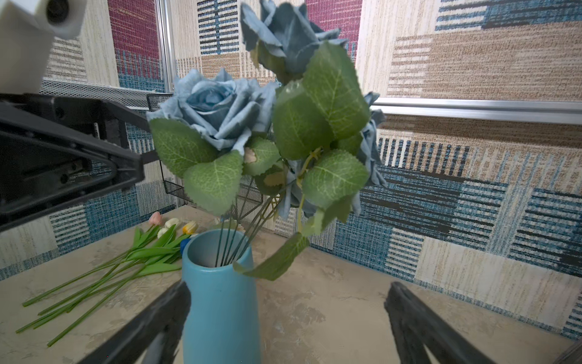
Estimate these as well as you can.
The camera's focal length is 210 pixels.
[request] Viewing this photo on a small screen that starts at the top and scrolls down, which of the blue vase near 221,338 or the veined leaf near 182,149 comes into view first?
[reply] the veined leaf
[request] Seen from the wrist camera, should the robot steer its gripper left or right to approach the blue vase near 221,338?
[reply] left
